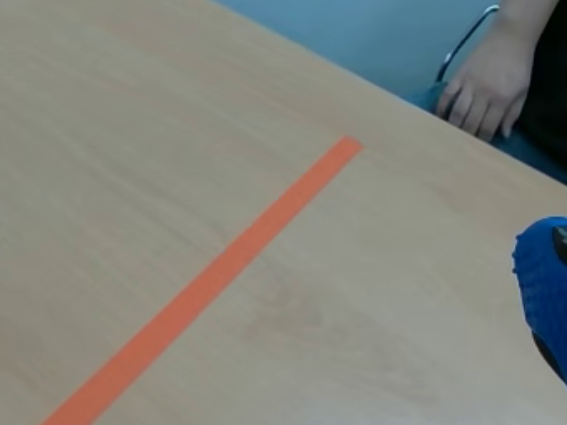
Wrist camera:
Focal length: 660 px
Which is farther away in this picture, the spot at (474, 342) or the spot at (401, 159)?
the spot at (401, 159)
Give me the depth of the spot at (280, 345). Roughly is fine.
0.41 m
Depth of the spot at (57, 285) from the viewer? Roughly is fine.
0.41 m
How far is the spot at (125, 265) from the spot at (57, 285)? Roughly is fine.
0.04 m
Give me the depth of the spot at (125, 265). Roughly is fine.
0.43 m
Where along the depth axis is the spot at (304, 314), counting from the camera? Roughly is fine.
0.43 m
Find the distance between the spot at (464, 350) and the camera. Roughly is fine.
0.44 m
